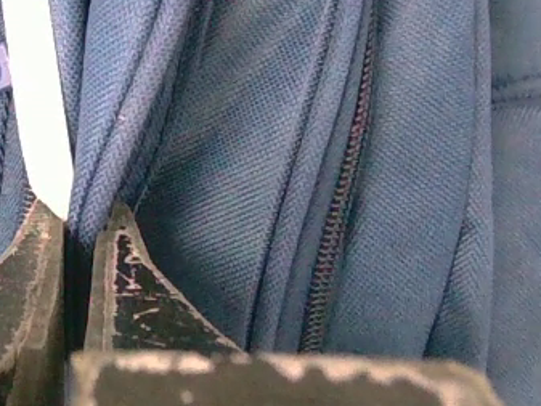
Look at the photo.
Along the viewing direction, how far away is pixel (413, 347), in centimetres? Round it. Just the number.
16
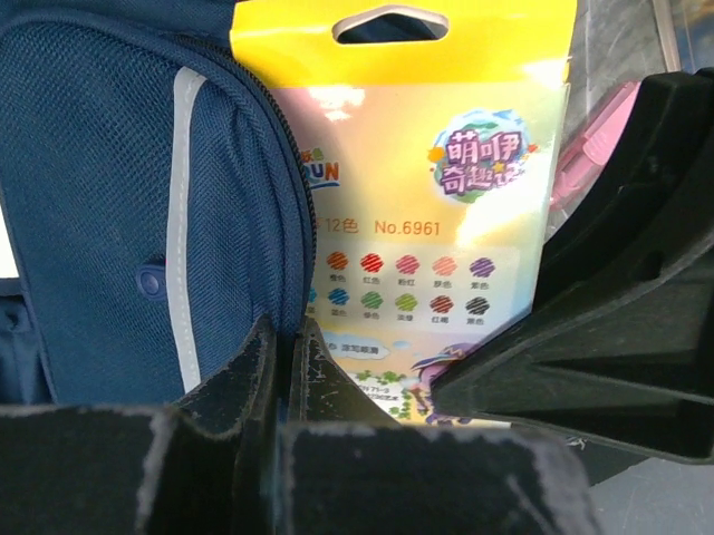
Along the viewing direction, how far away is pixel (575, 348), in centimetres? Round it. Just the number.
15
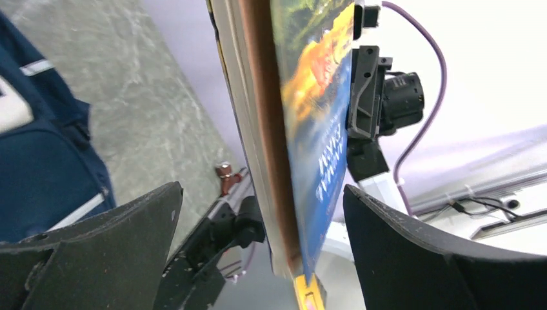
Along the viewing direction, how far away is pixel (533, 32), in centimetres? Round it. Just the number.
61
